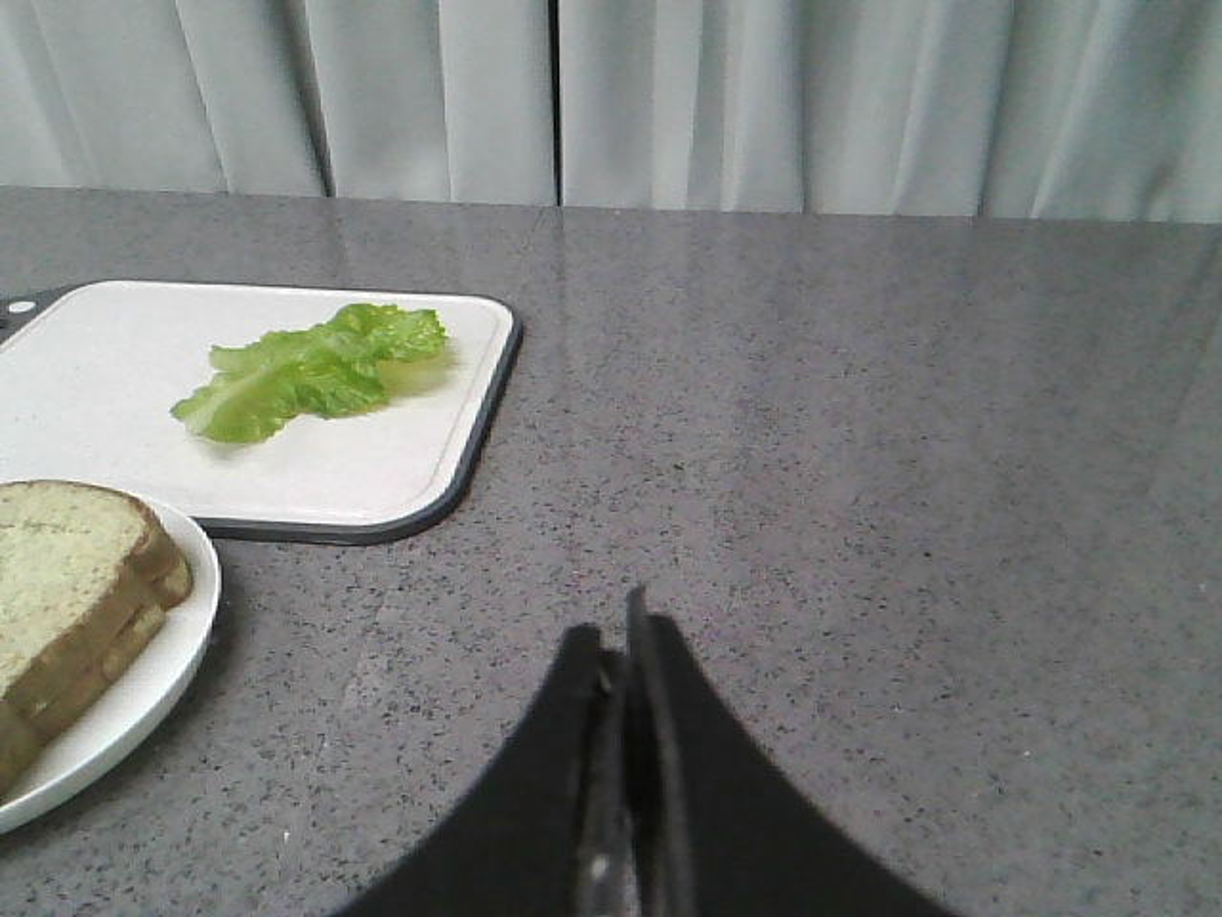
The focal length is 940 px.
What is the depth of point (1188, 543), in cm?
43.3
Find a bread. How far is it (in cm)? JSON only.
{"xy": [96, 572], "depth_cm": 36.0}
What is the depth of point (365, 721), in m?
0.352
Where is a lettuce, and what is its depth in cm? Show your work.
Location: (333, 367)
Edges: (174, 415), (443, 331)
Size in pixels = √((443 - 174)² + (415 - 331)²) = 282 px
True size ≈ 14.9 cm
Depth = focal length × true size / size in pixels = 940 × 14.9 / 282 = 49.7 cm
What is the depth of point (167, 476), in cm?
46.9
